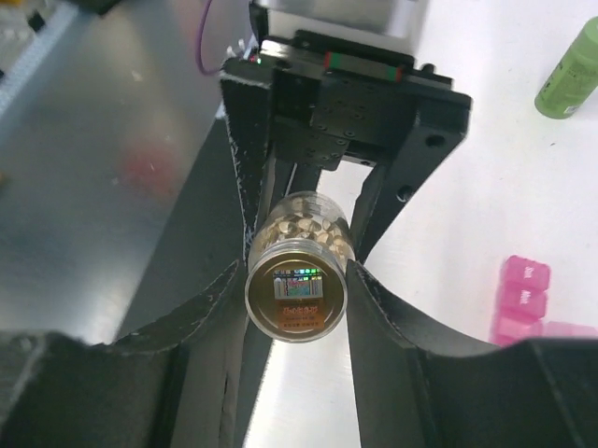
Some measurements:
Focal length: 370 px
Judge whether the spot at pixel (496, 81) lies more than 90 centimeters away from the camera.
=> nope
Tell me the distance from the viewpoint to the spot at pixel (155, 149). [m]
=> About 0.489 meters from the camera.
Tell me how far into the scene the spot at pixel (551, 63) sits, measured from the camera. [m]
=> Maybe 0.501 meters.
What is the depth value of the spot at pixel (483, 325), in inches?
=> Approximately 14.3 inches.
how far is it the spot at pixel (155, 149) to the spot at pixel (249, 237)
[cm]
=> They're about 35.6 centimeters apart.
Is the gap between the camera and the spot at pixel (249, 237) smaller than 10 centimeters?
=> nope
